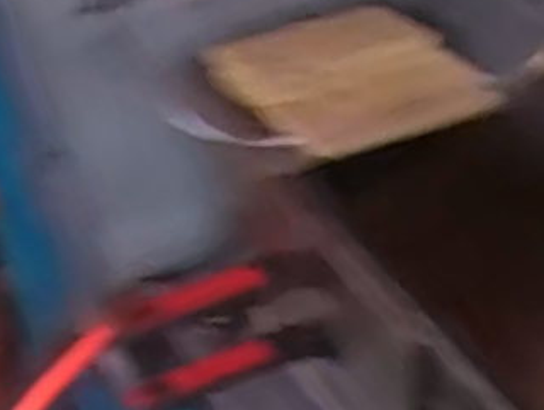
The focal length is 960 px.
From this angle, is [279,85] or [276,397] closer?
[279,85]

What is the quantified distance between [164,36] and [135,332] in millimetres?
331

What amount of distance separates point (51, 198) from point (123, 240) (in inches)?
3.99

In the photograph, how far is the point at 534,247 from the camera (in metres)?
0.86

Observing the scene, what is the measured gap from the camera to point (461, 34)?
955 millimetres

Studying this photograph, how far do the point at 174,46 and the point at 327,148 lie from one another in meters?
0.27

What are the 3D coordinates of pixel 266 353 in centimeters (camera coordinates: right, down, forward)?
(-0.5, 13.2, 84.8)

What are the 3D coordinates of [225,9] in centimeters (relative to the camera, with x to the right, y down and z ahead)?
(-4.8, -19.8, 98.9)

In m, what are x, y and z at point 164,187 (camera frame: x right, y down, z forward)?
(-0.111, -0.017, 0.987)

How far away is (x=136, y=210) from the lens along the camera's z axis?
39.84 inches

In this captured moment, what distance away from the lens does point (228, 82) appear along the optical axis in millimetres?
912

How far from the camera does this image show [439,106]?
869 mm

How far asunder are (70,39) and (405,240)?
376 mm

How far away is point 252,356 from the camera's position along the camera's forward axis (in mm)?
835

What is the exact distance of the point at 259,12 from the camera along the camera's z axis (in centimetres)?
101.2

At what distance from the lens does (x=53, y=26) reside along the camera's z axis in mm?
914

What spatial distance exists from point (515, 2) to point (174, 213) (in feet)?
1.31

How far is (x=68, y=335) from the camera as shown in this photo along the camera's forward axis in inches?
46.08

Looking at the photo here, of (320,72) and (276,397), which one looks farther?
(276,397)

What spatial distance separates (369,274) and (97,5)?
1.206 feet
